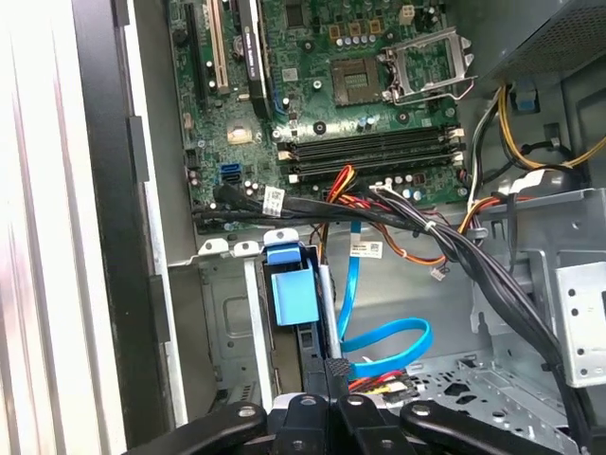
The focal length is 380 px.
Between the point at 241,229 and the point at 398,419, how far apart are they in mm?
248

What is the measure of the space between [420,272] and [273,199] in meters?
0.170

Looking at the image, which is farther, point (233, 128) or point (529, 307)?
point (233, 128)

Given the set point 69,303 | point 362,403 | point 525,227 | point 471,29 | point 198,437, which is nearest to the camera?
point 198,437

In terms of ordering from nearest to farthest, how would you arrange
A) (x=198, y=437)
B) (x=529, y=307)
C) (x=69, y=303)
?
(x=198, y=437), (x=529, y=307), (x=69, y=303)

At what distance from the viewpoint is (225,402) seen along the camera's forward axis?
314mm

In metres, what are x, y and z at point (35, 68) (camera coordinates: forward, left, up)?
(0.347, 0.247, 0.152)

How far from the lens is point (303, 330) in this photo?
0.632 feet

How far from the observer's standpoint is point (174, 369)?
0.176 metres

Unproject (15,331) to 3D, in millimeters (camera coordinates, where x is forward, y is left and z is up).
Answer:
(340, 261, -91)

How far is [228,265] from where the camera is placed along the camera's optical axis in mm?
340

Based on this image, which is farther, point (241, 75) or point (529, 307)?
point (241, 75)

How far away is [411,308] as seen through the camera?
0.347m

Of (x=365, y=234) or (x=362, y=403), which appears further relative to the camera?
(x=365, y=234)

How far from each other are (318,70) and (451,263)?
21.3cm

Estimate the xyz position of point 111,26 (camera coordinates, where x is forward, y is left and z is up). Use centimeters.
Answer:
(17.3, 8.8, 9.6)

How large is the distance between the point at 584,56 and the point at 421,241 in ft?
0.622

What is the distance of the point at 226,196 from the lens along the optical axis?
28.1cm

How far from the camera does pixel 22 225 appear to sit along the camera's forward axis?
0.342 meters

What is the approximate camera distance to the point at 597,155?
318mm

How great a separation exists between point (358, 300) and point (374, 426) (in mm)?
251

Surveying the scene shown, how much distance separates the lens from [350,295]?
0.285 meters

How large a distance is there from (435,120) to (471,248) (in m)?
0.137
